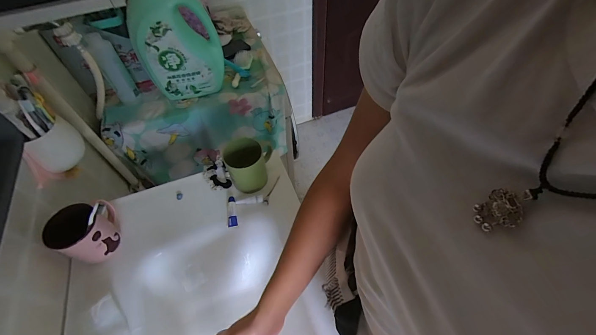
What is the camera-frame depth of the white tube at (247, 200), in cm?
63.1
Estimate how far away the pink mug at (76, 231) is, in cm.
55.5
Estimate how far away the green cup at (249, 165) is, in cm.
62.9
